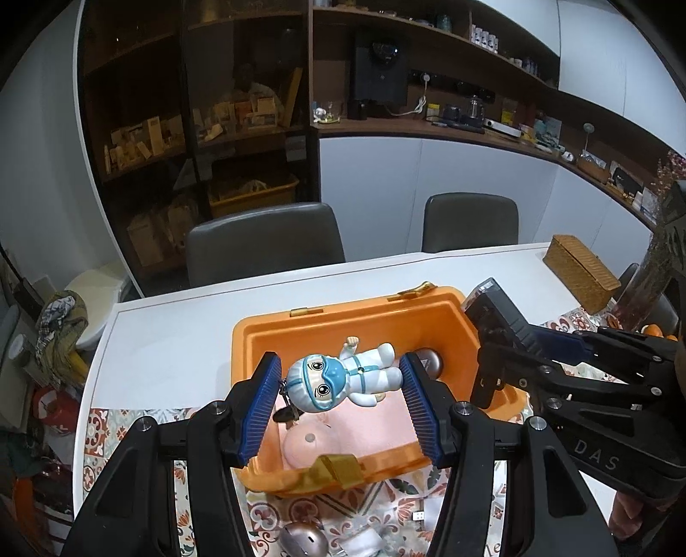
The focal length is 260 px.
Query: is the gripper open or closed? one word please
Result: open
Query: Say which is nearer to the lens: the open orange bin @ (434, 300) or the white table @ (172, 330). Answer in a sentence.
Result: That would be the open orange bin.
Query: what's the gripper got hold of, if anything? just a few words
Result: a white and blue toy figure
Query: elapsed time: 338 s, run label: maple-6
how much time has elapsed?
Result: 338 seconds have elapsed.
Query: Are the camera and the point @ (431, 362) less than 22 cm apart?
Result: No
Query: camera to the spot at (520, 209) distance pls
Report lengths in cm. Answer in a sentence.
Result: It's roughly 126.5 cm from the lens.
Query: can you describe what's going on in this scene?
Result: a gripper is reaching over a white table with an orange bin and a patterned cloth on it, and a small white and blue figure is between its jaws. behind the table there are dark chairs, a tall cabinet with shelves and a long curved counter with bits and pieces on it. a second dark device labelled das pokes in from the right.
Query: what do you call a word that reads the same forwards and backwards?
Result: it's called a palindrome.
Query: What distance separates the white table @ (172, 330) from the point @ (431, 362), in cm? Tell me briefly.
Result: Approximately 49.1 cm.
